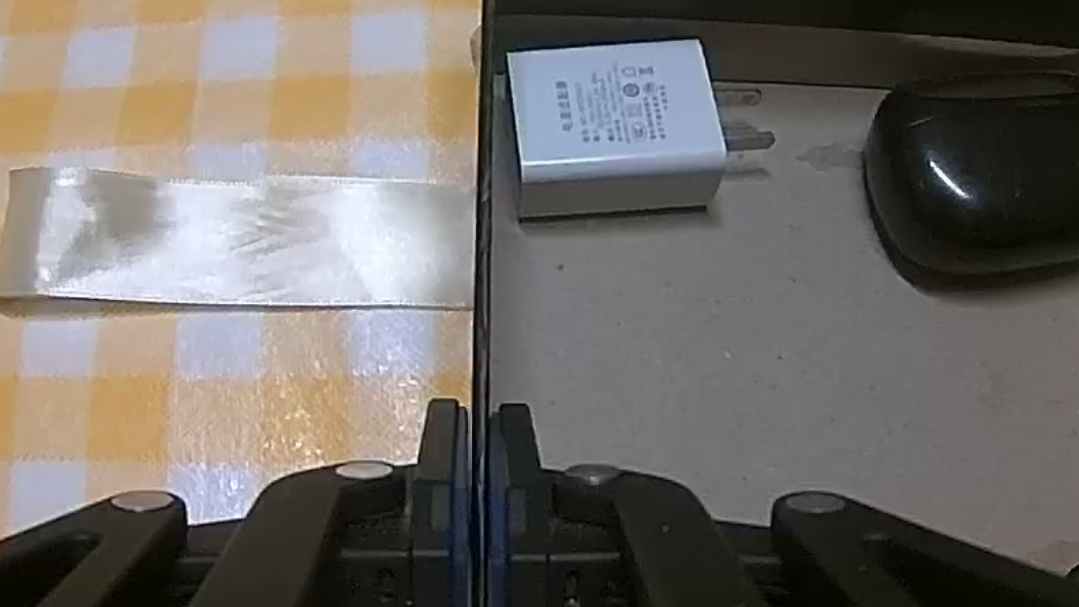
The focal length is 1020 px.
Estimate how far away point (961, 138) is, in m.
0.22
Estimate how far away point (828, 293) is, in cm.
23.3
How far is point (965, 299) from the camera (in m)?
0.23
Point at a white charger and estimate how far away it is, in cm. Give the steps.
Pixel: (614, 124)
Edges: (516, 135), (720, 121)
Span in the image = sqrt((720 - 516)**2 + (135 - 121)**2) = 204 px
Actual span ~ 4.7 cm
Depth = focal length * actual span / span in the image = 1020 * 4.7 / 204 = 23.5 cm
